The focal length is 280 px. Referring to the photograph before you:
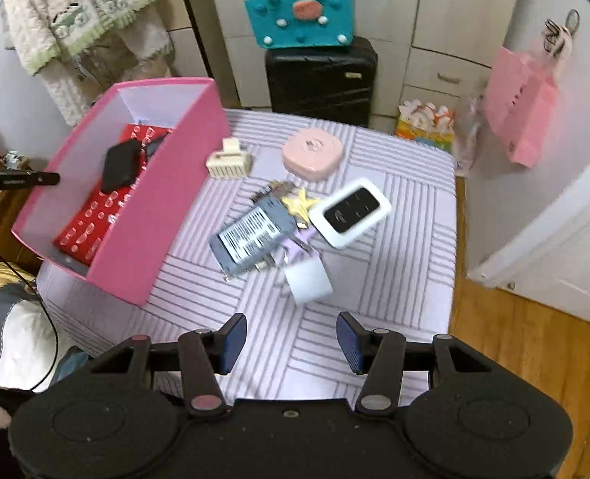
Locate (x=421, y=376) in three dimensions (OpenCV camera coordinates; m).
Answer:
(0.136, 0.145, 0.261)

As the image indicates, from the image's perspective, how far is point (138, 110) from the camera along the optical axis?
15.97 inches

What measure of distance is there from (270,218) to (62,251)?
0.321 metres

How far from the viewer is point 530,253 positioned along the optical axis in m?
0.676

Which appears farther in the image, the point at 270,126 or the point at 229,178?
the point at 270,126

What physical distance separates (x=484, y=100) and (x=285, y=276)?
3.071 ft

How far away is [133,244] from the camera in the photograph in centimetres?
26.9

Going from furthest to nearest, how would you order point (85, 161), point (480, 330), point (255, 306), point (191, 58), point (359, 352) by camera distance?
point (191, 58) → point (480, 330) → point (85, 161) → point (255, 306) → point (359, 352)

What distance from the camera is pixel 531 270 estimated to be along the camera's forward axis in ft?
2.401

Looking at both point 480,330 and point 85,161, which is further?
point 480,330

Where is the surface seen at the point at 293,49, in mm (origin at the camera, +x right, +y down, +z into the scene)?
(-2, -607, 773)

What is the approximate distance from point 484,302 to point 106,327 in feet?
3.807

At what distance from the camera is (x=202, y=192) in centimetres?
37.7

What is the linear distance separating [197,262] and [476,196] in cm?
110.3

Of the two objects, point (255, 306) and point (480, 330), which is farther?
point (480, 330)

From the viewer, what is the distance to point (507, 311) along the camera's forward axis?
2.908 ft

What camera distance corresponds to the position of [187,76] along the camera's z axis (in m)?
1.211

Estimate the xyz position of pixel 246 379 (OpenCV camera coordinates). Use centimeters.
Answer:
(-5.0, 14.6, 27.2)

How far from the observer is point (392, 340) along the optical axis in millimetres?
87

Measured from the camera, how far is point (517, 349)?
2.673 feet

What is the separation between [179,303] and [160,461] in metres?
0.300

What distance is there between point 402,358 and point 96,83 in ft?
5.519

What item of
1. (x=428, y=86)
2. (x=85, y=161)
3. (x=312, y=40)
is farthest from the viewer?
(x=428, y=86)
